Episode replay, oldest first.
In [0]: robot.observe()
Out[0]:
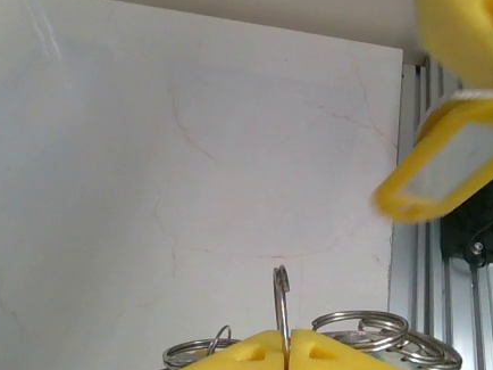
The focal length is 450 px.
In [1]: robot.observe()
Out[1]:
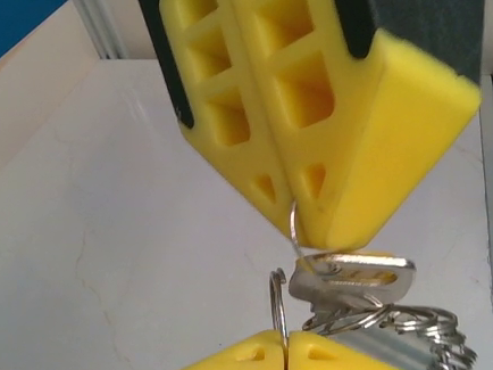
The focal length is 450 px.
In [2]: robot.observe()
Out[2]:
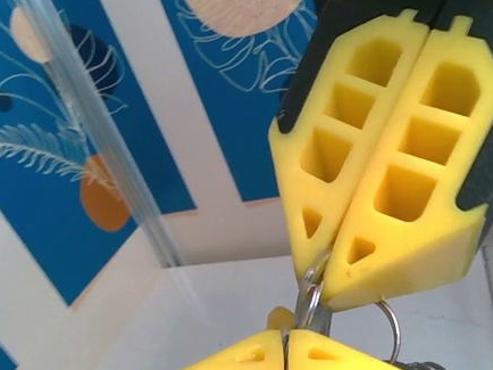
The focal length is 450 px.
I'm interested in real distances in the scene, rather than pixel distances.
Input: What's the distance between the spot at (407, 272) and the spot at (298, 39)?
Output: Approximately 701mm.
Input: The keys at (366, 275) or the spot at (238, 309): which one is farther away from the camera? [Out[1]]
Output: That's the spot at (238, 309).
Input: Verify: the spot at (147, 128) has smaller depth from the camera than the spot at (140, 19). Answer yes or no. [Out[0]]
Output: yes
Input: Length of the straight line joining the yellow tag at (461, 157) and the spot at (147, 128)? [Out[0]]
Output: It's about 538mm.
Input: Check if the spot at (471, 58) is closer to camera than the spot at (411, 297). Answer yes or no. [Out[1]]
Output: yes
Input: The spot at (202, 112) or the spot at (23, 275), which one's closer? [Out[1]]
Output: Pretty sure it's the spot at (202, 112).
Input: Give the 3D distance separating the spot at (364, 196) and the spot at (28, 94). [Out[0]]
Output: Looks like 474mm.
